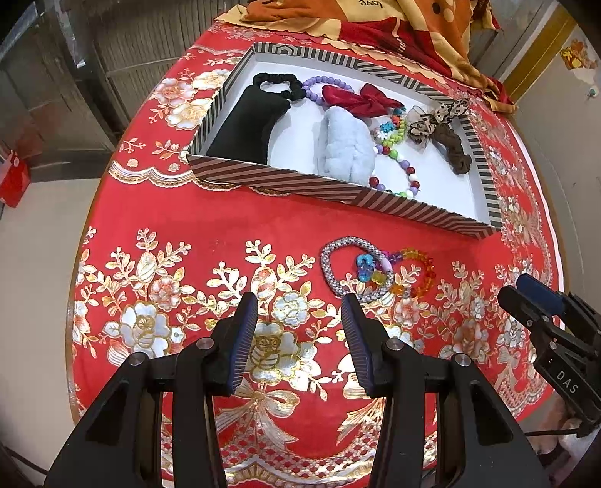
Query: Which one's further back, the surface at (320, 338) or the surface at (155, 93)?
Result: The surface at (155, 93).
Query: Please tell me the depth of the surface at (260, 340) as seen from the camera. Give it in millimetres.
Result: About 170 millimetres.
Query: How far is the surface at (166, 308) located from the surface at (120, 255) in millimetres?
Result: About 68 millimetres.
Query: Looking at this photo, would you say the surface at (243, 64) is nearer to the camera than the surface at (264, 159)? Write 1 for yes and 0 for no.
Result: 0
